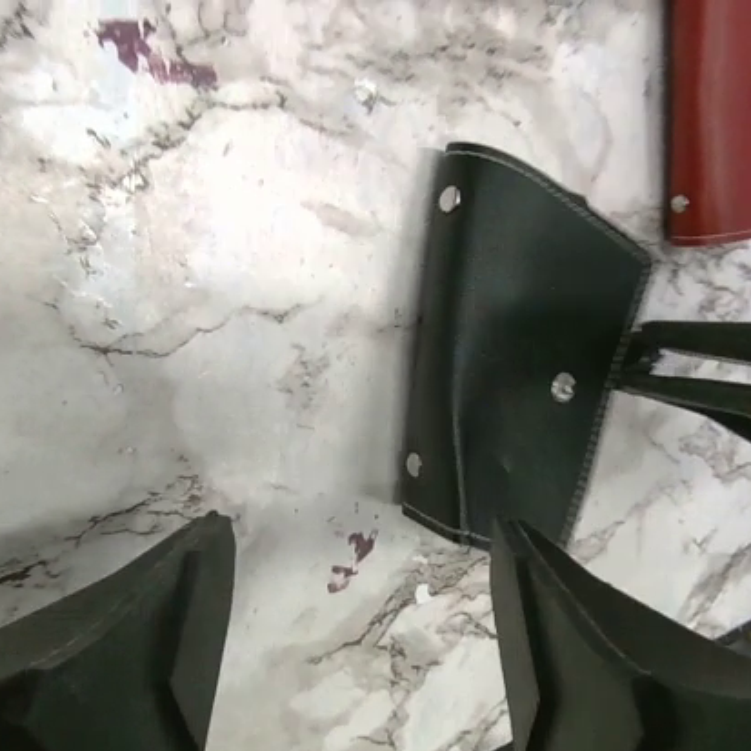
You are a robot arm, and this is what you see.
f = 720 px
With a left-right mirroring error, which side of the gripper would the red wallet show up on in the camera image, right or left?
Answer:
Left
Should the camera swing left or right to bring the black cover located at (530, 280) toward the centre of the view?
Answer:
Right
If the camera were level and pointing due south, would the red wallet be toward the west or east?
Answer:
West
